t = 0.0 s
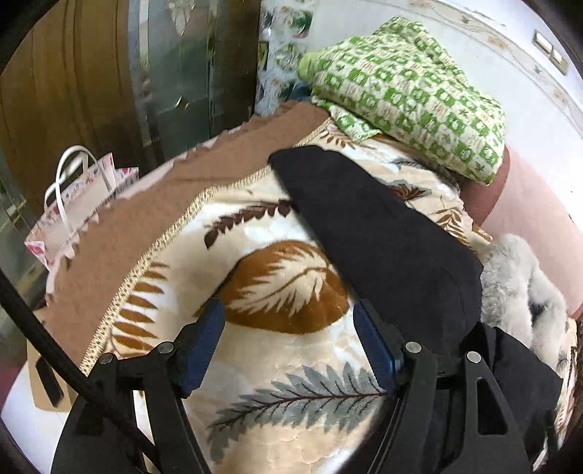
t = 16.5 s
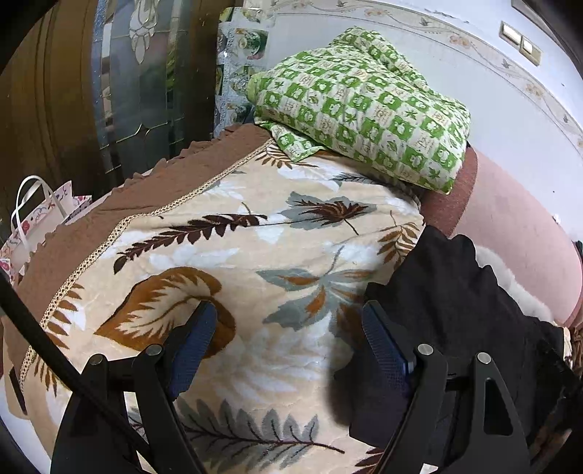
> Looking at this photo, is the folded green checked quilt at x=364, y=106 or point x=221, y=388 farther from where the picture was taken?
the folded green checked quilt at x=364, y=106
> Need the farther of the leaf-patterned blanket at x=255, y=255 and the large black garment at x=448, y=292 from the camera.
the leaf-patterned blanket
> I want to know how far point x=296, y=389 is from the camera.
around 16.8 centimeters
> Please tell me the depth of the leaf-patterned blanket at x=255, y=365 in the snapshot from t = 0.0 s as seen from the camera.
around 17.8 centimeters
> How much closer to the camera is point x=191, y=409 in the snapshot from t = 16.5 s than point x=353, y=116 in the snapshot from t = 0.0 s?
32.4 centimeters
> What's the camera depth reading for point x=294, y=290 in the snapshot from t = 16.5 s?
around 25.5 centimeters
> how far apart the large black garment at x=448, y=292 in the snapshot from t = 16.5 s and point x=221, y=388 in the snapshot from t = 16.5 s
around 22.7 centimeters
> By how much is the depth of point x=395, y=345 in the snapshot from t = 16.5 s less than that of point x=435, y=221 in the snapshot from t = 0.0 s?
27.8 centimeters
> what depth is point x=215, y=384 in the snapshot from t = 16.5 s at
around 16.0 centimeters
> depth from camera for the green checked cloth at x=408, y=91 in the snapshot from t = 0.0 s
around 33.9 centimeters
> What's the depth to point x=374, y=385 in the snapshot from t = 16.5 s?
around 13.6 centimeters
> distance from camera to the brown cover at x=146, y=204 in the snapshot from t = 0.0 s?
around 26.1 centimeters
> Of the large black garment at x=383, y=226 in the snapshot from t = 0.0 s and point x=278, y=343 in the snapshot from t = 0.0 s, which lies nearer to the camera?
point x=278, y=343 in the snapshot from t = 0.0 s
